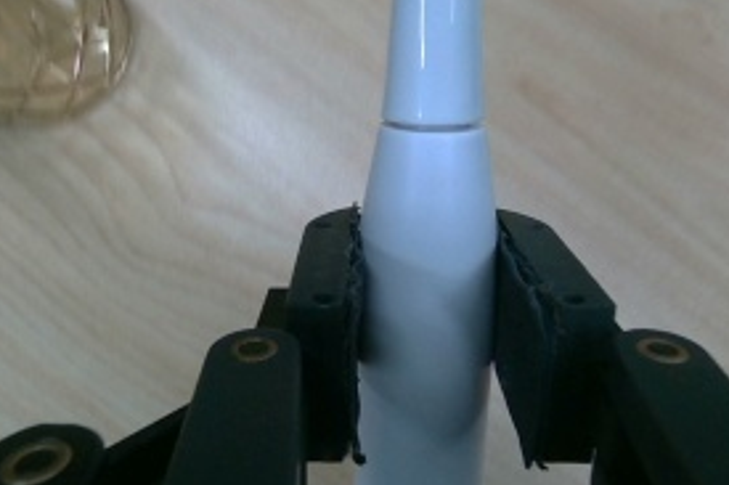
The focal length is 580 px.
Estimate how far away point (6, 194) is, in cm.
20.5
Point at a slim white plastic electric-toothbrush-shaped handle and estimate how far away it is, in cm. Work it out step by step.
Position in the image: (430, 229)
Edge pixels: (361, 218), (494, 221)
Size in the image = √((494 − 361)² + (221 − 218)²) = 133 px
Real size ≈ 2.0 cm
Distance = focal length × real size ÷ size in the image = 580 × 2.0 ÷ 133 = 8.7 cm
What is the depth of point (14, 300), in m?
0.197
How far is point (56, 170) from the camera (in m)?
0.207
